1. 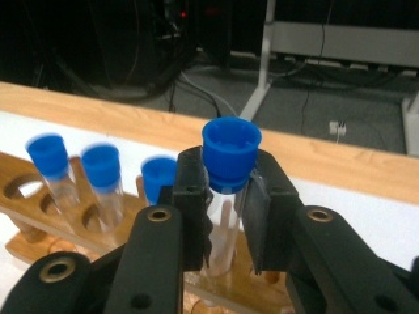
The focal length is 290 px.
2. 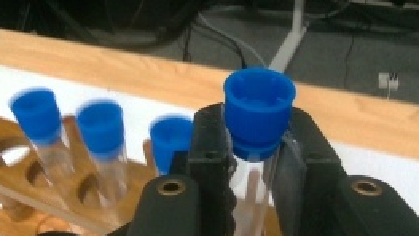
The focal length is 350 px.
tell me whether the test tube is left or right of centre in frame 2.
Left.
